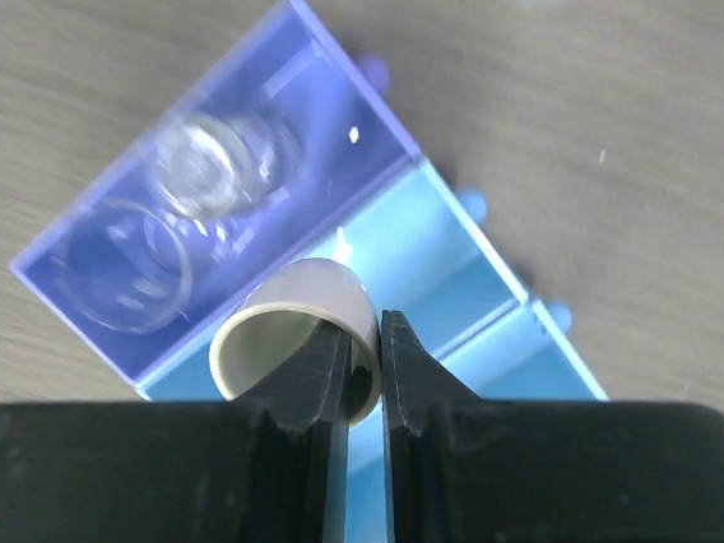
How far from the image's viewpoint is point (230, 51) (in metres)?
0.254

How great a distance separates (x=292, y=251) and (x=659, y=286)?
22.0cm

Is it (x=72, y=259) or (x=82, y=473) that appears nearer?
(x=82, y=473)

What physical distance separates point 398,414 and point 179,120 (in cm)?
14.9

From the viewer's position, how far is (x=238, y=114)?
0.796 feet

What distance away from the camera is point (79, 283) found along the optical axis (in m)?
0.223

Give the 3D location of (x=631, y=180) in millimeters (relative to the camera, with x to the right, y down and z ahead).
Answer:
(149, -50, 270)

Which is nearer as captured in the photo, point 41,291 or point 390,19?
point 41,291

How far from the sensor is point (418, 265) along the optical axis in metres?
0.286

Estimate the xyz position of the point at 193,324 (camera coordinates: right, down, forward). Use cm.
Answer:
(-7.6, 2.4, 22.8)

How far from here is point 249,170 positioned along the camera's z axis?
0.182m

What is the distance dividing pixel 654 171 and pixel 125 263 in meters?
0.287

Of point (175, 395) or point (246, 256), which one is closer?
point (175, 395)

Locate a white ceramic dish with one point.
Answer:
(300, 328)

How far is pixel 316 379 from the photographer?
0.301ft

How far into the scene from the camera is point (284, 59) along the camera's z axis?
24.3 cm

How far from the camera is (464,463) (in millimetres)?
36

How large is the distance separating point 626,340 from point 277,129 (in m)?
0.240
